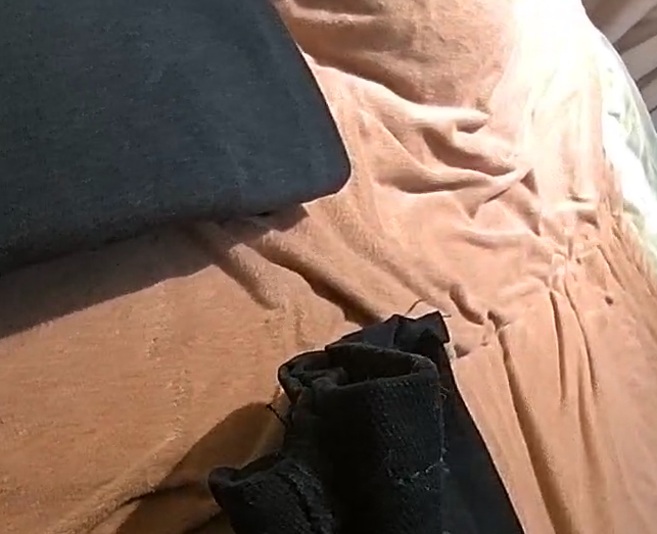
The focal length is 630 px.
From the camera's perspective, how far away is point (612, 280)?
2.318ft

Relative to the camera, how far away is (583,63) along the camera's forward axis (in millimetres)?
736

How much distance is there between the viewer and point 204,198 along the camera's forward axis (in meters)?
0.20

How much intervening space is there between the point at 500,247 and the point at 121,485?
0.36 meters

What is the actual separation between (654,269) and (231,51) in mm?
799

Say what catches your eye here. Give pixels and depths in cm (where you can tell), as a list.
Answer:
- pants (364, 454)
- bedspread (443, 15): 41.6 cm

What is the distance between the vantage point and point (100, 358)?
18.2cm

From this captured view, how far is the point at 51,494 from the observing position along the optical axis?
14.4 cm

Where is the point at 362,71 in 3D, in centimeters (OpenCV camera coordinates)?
(2.1, -13.5, 41.8)

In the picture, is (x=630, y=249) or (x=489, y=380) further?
(x=630, y=249)

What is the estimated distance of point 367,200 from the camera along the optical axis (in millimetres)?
358

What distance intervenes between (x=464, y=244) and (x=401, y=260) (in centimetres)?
9.8

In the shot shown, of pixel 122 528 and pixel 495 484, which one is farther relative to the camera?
pixel 495 484

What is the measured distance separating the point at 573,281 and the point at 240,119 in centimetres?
44.4

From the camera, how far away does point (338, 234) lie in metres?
0.32

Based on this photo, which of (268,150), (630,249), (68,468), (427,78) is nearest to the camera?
(68,468)

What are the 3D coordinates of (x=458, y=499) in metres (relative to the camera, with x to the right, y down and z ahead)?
(0.058, 0.104, 0.264)

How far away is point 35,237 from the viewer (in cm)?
14.0
